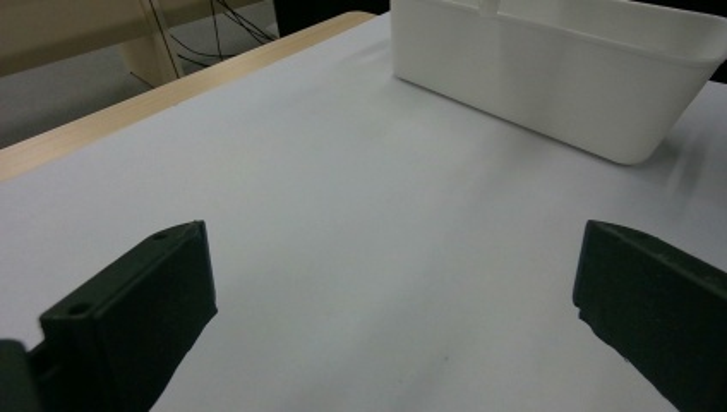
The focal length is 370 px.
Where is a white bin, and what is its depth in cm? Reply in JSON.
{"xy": [588, 69], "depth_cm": 28.1}
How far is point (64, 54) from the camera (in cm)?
130.6
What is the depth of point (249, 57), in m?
0.517
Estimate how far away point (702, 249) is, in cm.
25.4
